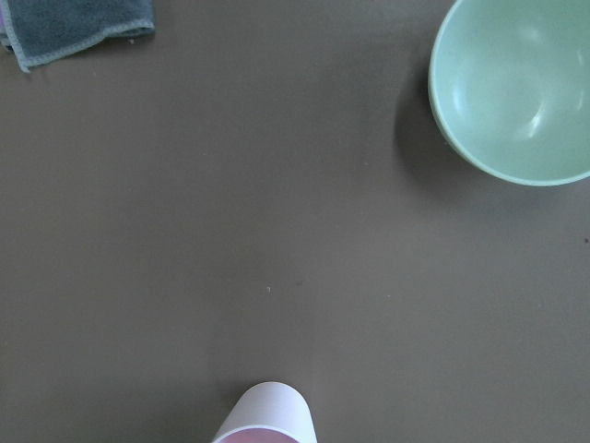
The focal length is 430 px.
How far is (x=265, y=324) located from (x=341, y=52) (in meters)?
0.210

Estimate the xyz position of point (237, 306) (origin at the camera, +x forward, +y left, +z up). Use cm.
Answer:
(32.5, 4.5, -6.6)

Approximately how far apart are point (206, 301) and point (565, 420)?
28.5 centimetres

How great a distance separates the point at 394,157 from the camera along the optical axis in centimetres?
31.2

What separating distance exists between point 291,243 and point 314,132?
0.275 ft

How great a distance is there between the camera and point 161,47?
1.032ft

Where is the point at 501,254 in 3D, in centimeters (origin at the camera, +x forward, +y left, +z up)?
(31.3, -15.1, -2.5)

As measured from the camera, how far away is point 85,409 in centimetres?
33.6

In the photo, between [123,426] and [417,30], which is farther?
[123,426]

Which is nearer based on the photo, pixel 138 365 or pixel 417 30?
pixel 417 30

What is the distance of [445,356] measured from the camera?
32.0cm

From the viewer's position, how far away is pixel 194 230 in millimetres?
323

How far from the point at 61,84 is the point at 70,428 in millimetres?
269

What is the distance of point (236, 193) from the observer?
319 mm

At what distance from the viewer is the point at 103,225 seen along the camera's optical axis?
1.069ft

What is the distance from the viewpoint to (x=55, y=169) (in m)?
0.324

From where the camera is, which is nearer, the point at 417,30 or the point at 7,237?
the point at 417,30

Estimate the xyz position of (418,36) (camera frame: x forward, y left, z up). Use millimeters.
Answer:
(305, -87, 131)

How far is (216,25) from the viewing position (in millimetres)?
312

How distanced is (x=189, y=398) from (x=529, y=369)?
259 mm

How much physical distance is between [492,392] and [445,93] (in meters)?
0.223
